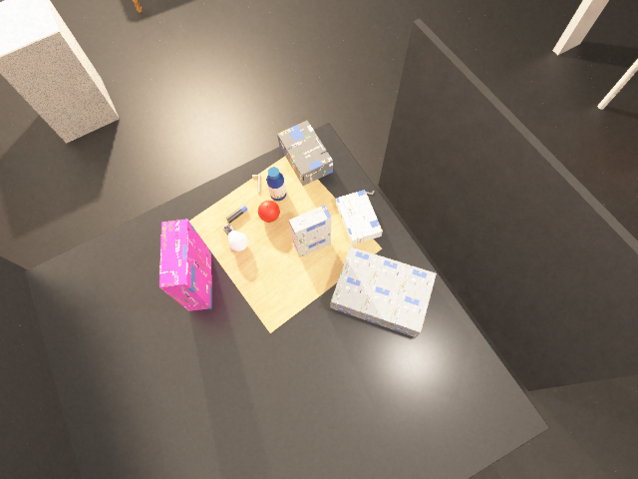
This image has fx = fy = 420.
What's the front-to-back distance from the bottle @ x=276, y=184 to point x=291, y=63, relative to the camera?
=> 109.8 cm
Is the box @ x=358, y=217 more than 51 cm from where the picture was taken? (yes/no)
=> yes
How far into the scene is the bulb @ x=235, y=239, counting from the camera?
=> 108.7 cm
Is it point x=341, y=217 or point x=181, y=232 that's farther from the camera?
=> point x=341, y=217
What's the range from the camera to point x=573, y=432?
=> 151.2 cm
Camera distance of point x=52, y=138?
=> 205.7 cm
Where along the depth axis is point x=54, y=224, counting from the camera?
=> 186.5 cm
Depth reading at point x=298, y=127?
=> 120.8 cm
